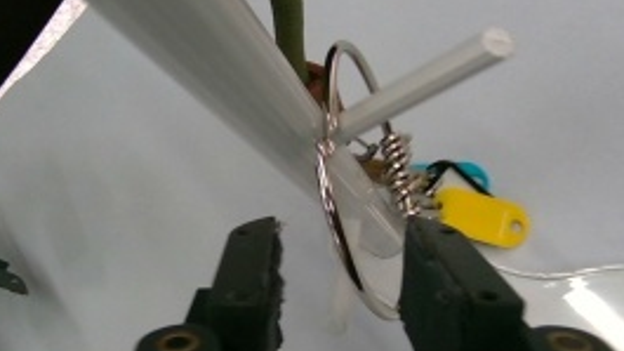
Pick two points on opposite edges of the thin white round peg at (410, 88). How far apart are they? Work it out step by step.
Actual size ≈ 4.2 cm
Edges: (333, 129), (510, 36)
Size in pixels = √((510 − 333)² + (129 − 36)²) = 200 px
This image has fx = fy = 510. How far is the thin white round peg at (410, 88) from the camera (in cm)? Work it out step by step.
Depth = focal length × actual size / size in pixels = 510 × 4.2 / 200 = 10.7 cm
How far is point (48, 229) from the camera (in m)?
0.35
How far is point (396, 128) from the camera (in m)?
0.28
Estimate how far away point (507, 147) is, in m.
0.25
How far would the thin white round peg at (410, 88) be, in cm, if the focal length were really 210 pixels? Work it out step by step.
Depth = focal length × actual size / size in pixels = 210 × 4.2 / 200 = 4.4 cm
